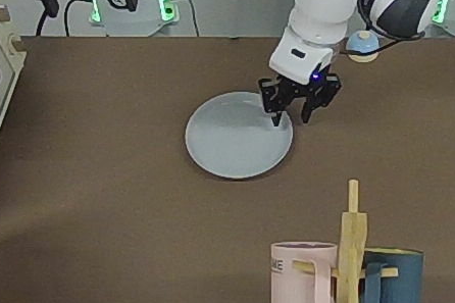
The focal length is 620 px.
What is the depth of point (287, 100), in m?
1.04
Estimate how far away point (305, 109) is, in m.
1.11
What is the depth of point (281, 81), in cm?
101.8
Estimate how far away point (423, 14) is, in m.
0.89
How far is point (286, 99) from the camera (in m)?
1.04
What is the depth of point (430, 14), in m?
0.91
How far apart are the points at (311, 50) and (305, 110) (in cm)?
20.5
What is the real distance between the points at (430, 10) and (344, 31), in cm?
12.7
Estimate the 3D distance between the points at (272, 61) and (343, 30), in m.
0.12
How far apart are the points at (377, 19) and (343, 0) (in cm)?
8.3
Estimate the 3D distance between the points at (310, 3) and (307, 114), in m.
0.28
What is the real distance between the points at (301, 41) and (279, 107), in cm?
16.9
